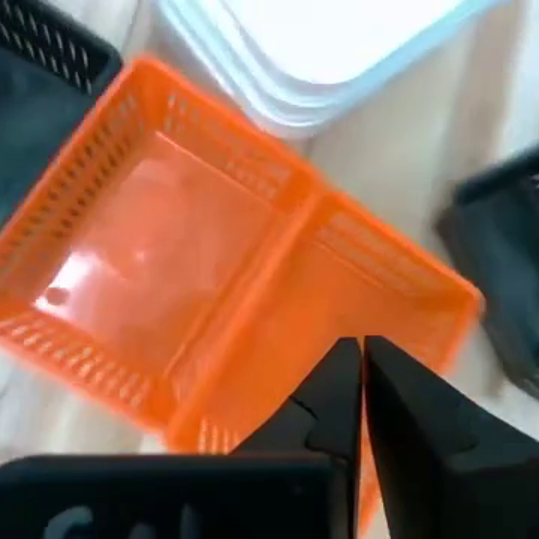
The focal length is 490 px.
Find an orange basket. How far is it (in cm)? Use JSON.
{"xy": [183, 268], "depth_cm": 28.5}
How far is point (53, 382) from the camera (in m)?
0.262
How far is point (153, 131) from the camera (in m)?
0.286
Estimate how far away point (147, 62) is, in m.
0.235
